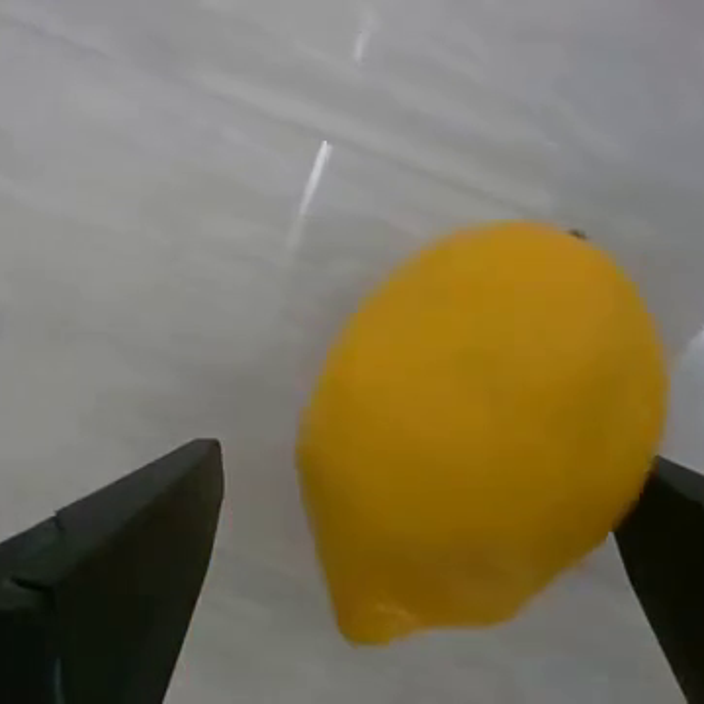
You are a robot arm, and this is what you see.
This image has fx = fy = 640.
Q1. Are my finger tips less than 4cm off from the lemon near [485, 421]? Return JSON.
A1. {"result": true}

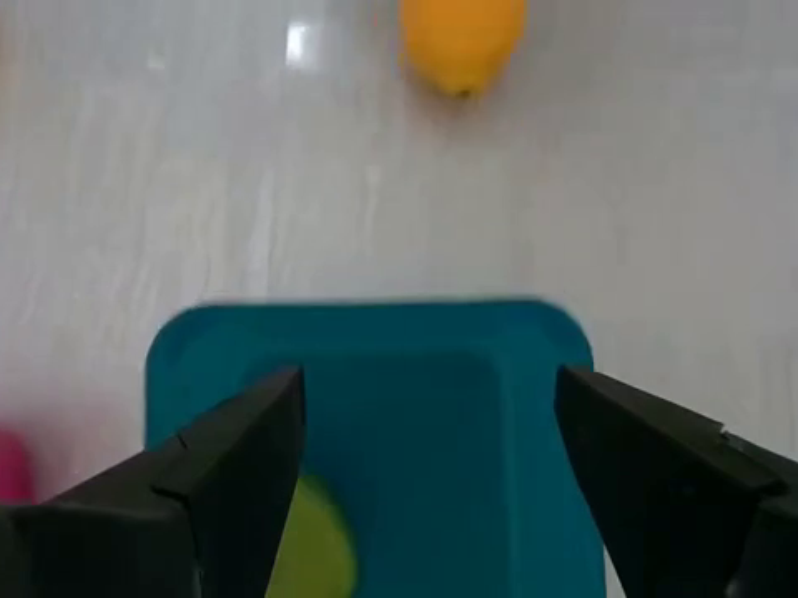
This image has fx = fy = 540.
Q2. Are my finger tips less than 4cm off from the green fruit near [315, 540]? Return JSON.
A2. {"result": false}

